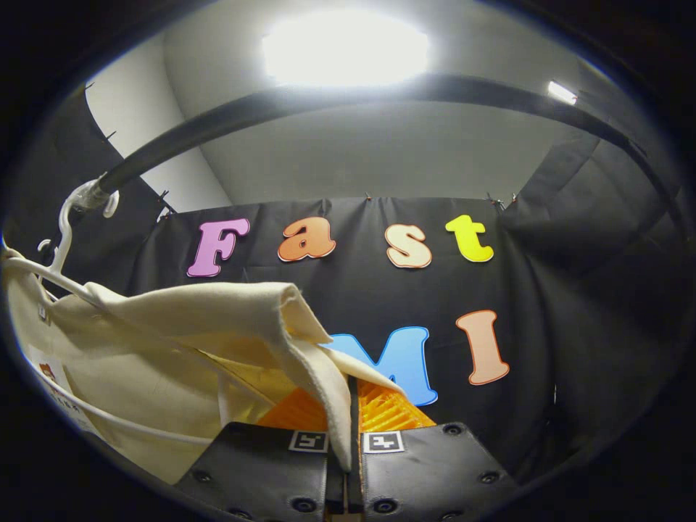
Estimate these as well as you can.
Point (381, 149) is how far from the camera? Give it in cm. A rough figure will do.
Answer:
about 204 cm
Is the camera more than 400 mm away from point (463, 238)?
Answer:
yes
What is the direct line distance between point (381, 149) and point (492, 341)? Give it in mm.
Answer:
about 2114 mm
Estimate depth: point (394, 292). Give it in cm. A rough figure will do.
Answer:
about 74 cm
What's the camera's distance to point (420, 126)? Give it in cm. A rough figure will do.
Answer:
about 175 cm
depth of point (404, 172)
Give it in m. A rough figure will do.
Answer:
about 2.29 m
